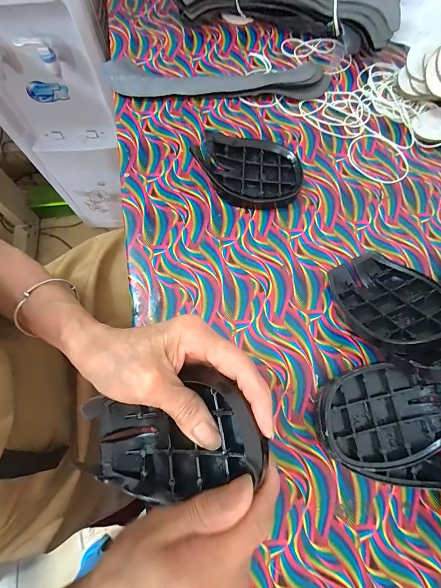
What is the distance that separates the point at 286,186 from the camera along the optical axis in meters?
0.353

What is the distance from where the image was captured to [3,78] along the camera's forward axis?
563mm

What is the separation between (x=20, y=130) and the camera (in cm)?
69.0

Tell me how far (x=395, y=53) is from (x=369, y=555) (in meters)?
0.652

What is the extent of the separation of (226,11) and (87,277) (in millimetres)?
461

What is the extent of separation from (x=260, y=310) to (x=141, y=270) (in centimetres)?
14.2

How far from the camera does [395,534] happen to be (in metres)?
0.261

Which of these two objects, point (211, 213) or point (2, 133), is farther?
point (2, 133)

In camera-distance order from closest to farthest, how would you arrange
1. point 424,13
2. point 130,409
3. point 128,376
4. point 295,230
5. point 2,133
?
point 128,376
point 130,409
point 295,230
point 424,13
point 2,133

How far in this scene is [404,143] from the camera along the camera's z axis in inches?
15.53

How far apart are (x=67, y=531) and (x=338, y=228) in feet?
1.686

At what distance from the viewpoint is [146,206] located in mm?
354

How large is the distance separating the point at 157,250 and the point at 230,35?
1.257 feet

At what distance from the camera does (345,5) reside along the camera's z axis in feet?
1.384

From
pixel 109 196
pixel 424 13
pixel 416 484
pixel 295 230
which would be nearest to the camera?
pixel 416 484

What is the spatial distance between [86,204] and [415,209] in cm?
91.0

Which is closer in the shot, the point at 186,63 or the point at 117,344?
the point at 117,344

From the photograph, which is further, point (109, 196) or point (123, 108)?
point (109, 196)

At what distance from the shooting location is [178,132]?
1.281 ft

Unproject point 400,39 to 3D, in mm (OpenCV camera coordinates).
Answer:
(287, -405, 462)

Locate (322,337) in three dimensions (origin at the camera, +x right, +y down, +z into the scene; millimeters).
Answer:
(110, 47, 312)

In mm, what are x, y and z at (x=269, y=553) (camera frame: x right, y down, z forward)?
(44, 229, 256)

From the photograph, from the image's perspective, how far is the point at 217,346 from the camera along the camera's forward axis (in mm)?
188
